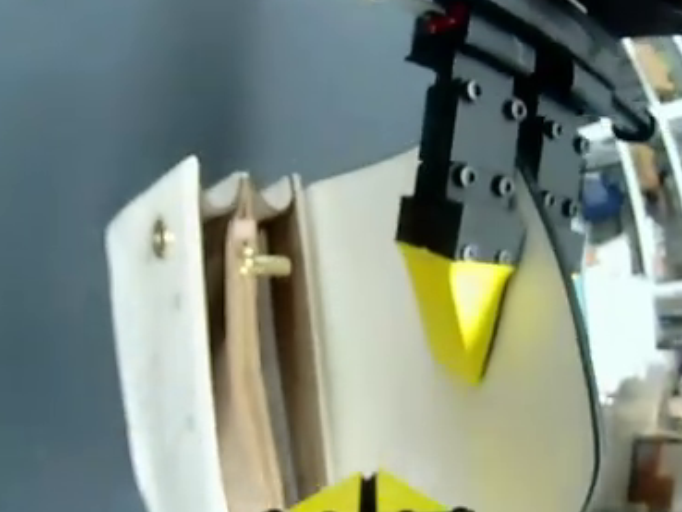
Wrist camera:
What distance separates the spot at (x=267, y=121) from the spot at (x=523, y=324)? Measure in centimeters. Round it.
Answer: 29 centimeters
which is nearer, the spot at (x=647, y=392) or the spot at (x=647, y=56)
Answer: The spot at (x=647, y=56)
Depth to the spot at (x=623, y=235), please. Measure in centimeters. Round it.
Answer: 232 centimeters
